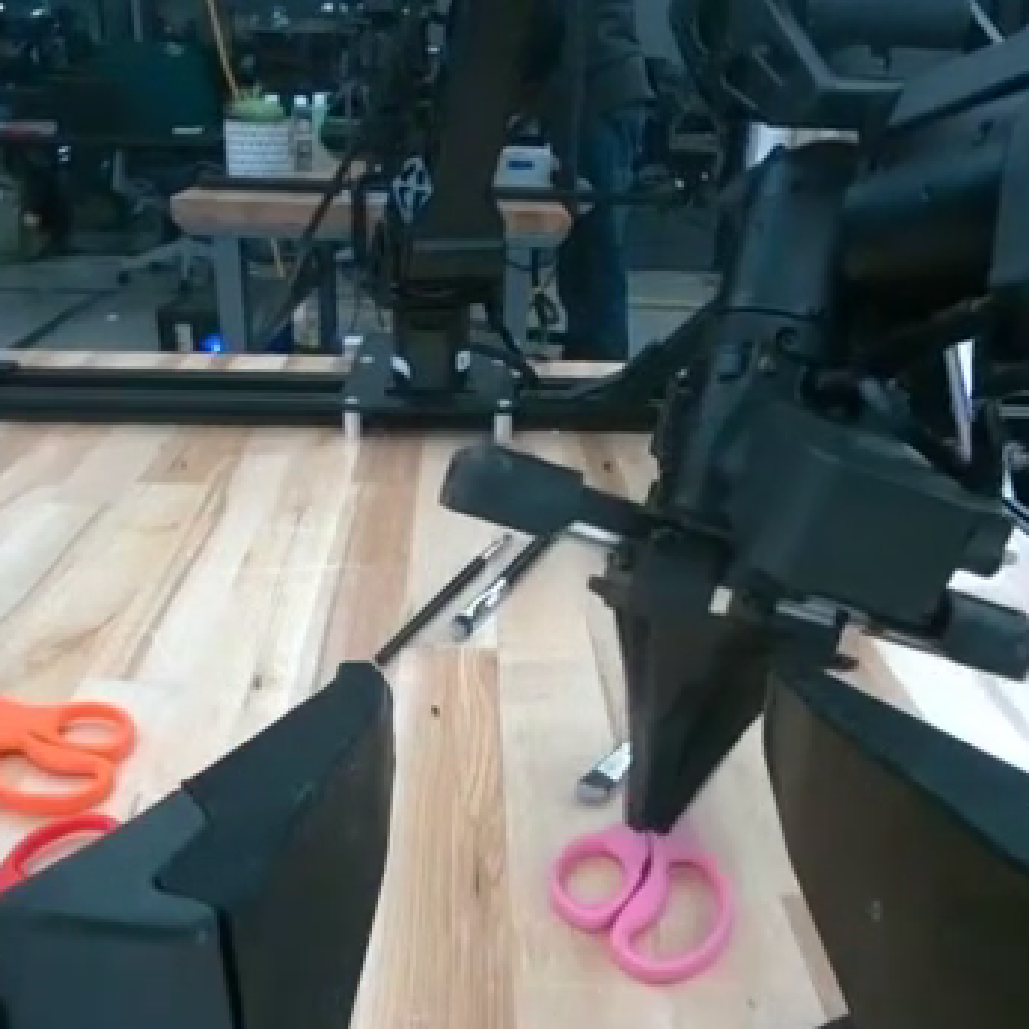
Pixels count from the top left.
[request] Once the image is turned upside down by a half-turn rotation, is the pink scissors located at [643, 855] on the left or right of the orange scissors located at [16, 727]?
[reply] left
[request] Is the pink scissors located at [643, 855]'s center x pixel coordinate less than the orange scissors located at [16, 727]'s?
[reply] no
